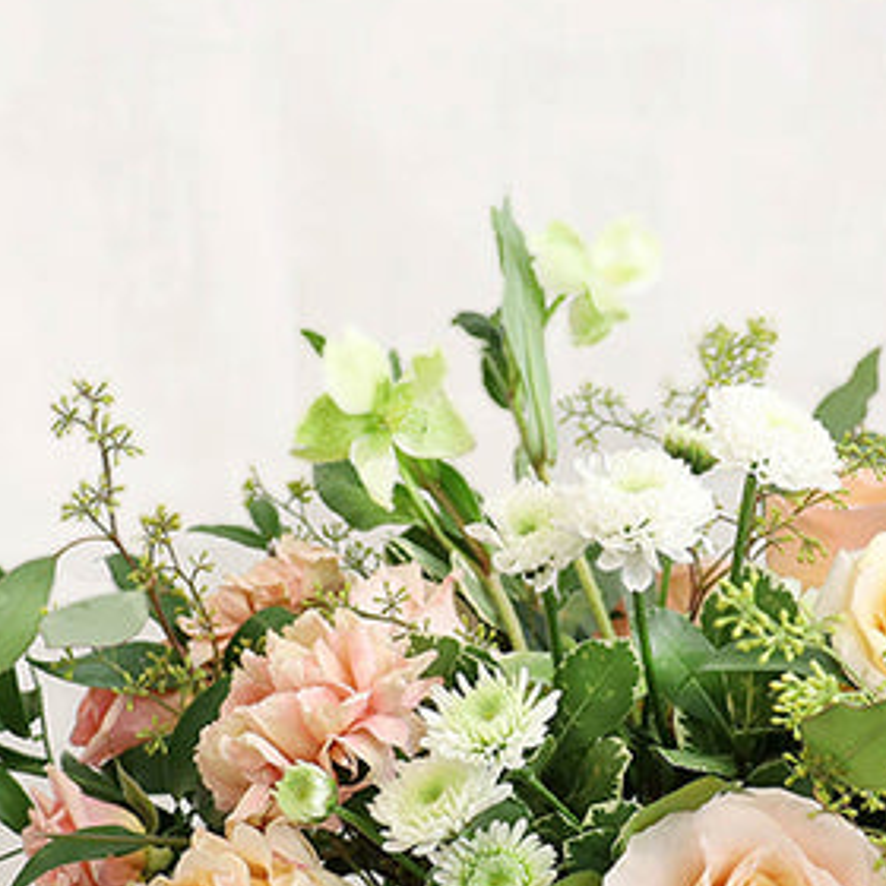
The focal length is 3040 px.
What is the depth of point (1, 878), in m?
0.93
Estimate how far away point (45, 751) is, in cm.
88.2
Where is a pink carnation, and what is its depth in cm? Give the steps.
Pixel: (314, 710)
Edge pixels: (204, 776), (428, 656)
Apparent size = √((428 − 204)² + (776 − 656)²) = 254 px
Physical size ≈ 6.6 cm
Distance from the camera = focal length × physical size / apparent size = 3040 × 6.6 / 254 = 79.0 cm
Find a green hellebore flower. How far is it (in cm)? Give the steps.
Pixel: (381, 412)
Edge pixels: (314, 403), (469, 435)
Apparent size = √((469 − 314)² + (435 − 403)²) = 158 px
Physical size ≈ 4.1 cm
Distance from the camera = focal length × physical size / apparent size = 3040 × 4.1 / 158 = 78.9 cm
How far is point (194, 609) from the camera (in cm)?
86.3
